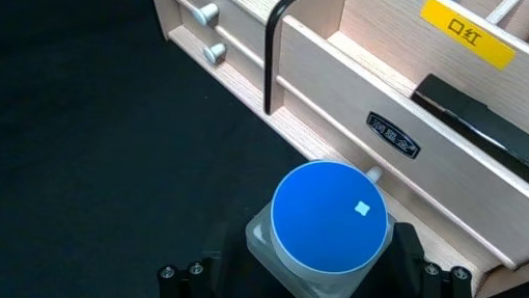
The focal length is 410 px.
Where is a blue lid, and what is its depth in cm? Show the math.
Pixel: (330, 223)
Edge pixels: (271, 217), (387, 217)
Span in pixels = 387 − 271 = 116 px
Physical span ≈ 5.3 cm
Distance = focal length × physical span / span in pixels = 410 × 5.3 / 116 = 18.7 cm
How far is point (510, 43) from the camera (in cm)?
18.8
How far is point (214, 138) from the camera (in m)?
0.268
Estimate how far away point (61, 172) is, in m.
0.248
